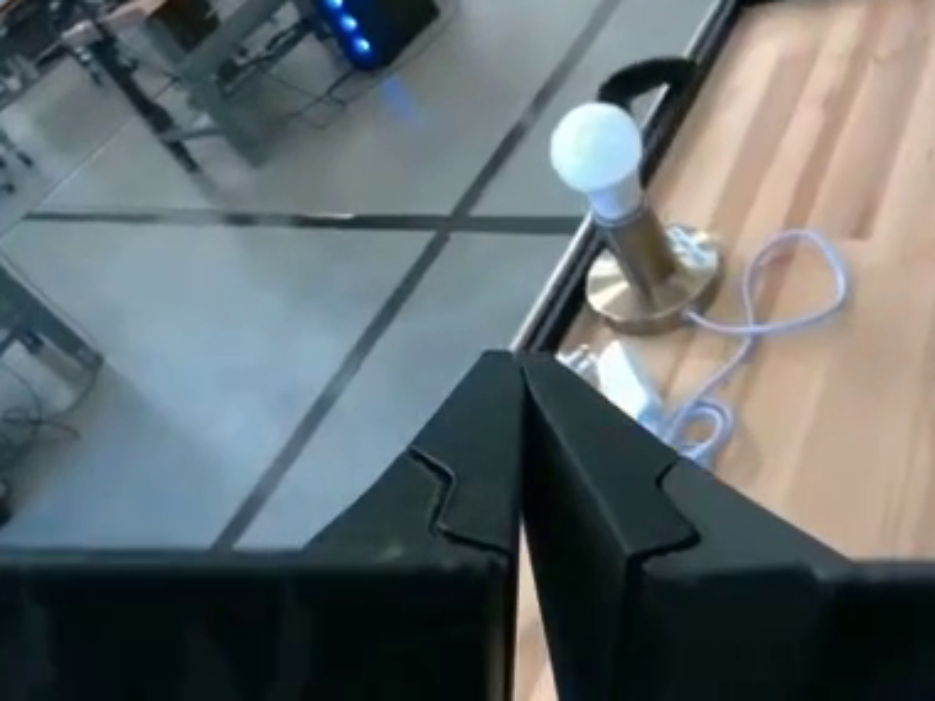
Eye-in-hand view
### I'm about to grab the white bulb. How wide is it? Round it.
6 cm

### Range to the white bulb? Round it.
50 cm

